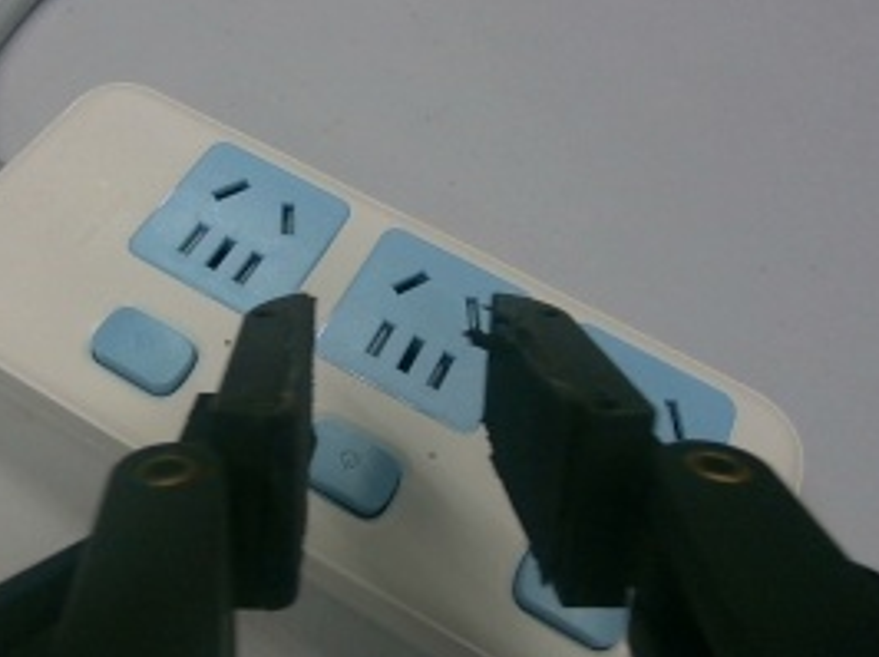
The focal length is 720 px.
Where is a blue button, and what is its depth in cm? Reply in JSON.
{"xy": [351, 470], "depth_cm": 12.3}
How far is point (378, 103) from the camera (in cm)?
20.9
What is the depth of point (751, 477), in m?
0.069
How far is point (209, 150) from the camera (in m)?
0.156
